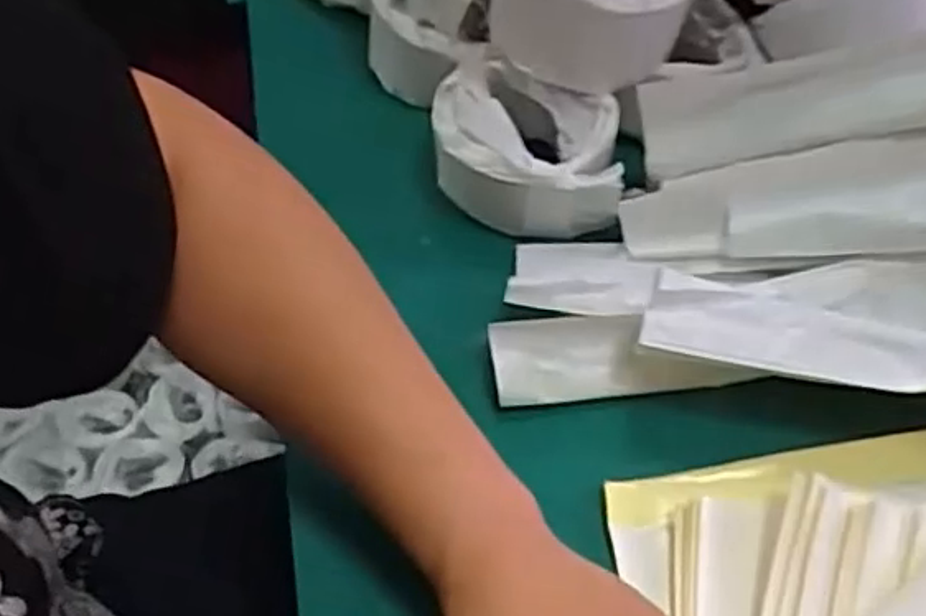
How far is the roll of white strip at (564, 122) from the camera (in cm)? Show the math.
Endpoints: (435, 166), (622, 166)
Actual size ~ 9.7 cm
Size in pixels = 622 - 435 = 187 px
Focal length ~ 930 px
Depth = focal length * actual size / size in pixels = 930 * 9.7 / 187 = 48.2 cm
